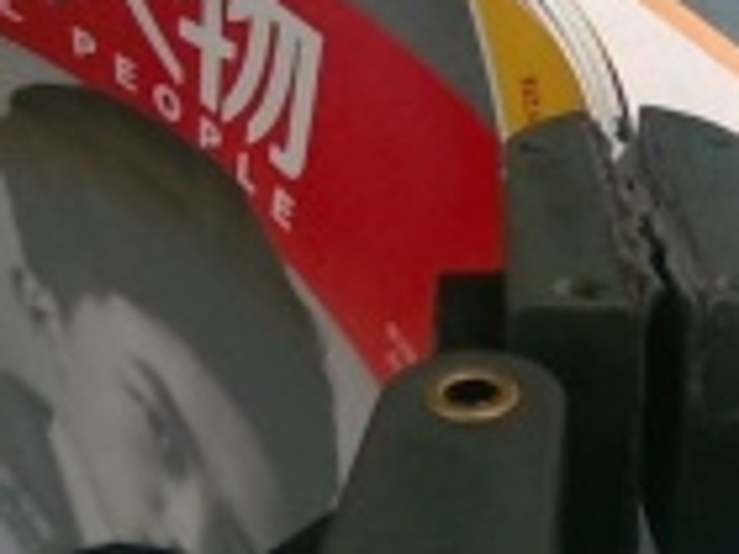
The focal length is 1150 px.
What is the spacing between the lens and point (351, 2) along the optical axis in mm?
128

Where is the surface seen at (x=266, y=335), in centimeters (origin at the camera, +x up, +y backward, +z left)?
(-0.9, -19.1, 1.6)

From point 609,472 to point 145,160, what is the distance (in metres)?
0.125

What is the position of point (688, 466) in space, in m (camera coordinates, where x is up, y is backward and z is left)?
(-0.013, -0.081, -0.023)

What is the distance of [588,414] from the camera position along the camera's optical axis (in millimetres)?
80

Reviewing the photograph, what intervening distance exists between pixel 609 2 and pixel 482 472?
1.774 ft

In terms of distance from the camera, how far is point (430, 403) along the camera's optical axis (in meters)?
0.071

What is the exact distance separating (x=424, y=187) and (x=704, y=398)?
65 mm

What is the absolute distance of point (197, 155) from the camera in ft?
0.586

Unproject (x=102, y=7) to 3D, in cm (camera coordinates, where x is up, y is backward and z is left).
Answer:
(4.0, -17.3, 3.9)

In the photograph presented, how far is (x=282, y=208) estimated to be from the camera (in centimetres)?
17.1

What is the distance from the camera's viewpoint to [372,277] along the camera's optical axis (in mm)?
164

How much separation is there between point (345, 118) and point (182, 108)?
38 millimetres

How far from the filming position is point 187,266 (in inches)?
7.80

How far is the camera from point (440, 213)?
0.454 feet

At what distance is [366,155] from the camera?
14.6cm
